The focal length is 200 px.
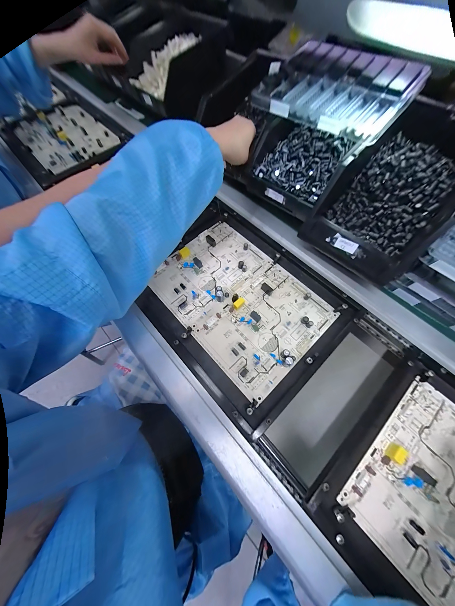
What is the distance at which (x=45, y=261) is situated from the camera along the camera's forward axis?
17.8 centimetres

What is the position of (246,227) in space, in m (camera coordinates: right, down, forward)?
(0.038, -0.153, 0.398)

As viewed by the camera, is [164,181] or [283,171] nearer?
[164,181]

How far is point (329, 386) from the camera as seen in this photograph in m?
0.38

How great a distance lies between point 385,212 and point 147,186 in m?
0.37

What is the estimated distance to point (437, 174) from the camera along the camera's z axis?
0.999 feet

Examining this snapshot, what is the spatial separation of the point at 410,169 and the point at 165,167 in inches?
14.74

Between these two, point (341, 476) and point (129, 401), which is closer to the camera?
point (341, 476)

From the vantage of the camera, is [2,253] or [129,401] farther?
[129,401]

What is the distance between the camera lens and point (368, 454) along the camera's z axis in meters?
0.25

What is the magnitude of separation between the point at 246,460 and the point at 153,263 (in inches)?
11.11

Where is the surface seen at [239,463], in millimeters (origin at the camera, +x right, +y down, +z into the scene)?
(15, 196, 240)

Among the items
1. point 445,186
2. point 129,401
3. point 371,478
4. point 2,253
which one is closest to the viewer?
point 2,253

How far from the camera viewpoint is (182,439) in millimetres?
412

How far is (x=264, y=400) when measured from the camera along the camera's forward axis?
10.83 inches

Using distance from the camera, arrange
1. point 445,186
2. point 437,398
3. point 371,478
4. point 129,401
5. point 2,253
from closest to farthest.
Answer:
1. point 2,253
2. point 371,478
3. point 437,398
4. point 445,186
5. point 129,401

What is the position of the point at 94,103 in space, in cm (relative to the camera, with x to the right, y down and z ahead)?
(-40.8, -61.3, 60.1)

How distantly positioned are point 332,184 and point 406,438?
0.36 meters

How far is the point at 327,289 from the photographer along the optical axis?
0.34 meters

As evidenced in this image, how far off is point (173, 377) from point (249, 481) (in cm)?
15.4

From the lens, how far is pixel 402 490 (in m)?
0.23

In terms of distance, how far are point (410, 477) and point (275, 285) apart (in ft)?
0.98

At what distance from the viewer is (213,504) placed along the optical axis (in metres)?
0.35
